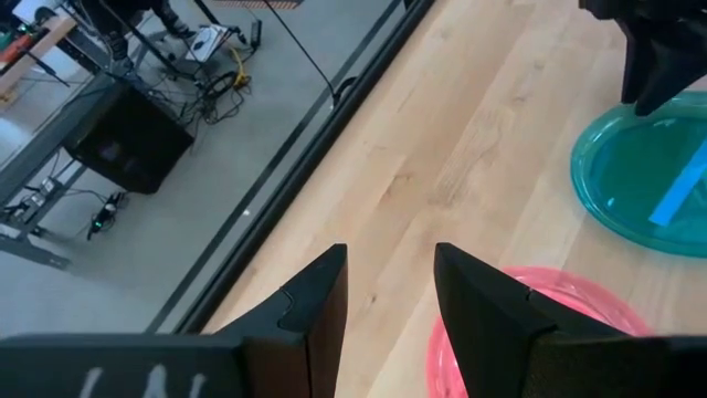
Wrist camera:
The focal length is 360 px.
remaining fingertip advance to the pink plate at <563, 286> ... 14.5 cm
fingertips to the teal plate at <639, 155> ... 31.5 cm
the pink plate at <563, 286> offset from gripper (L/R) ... Right by 15.3 cm
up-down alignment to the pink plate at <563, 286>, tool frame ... Down by 10.3 cm
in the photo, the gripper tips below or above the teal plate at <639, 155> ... Below
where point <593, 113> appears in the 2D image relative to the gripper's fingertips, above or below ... Above
